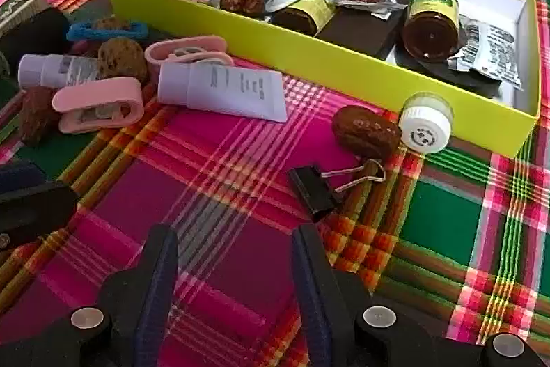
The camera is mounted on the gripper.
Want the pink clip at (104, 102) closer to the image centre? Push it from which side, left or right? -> Left.
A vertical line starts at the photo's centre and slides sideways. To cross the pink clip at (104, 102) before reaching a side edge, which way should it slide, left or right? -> Left.
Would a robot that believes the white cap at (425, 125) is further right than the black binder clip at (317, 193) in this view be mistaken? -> No.
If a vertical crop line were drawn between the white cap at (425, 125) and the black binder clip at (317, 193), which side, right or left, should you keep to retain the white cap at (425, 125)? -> Right.
